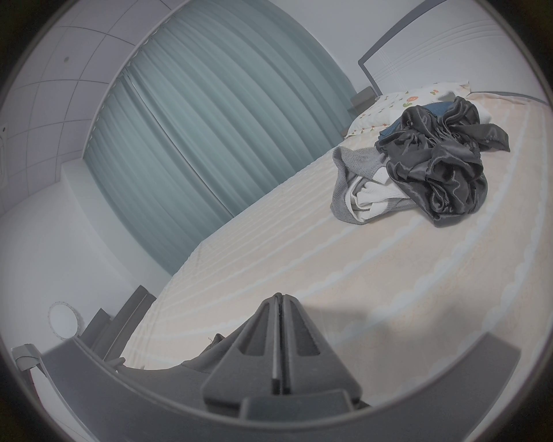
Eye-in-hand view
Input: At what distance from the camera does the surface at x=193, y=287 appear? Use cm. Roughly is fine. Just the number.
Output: 50
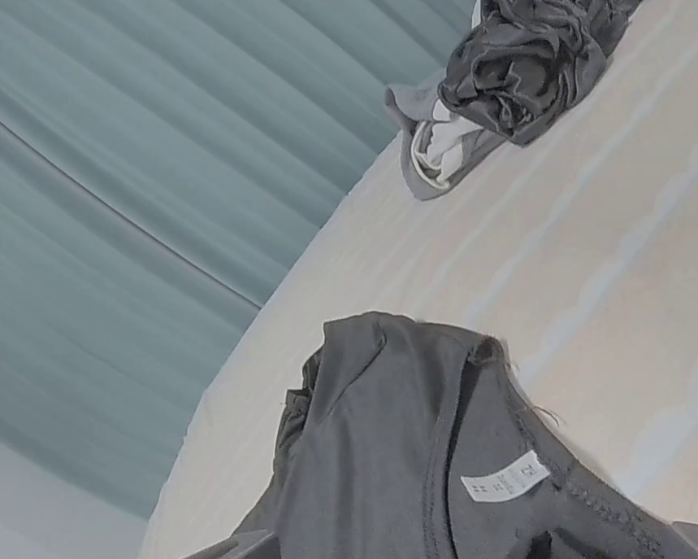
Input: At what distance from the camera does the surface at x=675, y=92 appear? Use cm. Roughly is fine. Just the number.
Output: 19
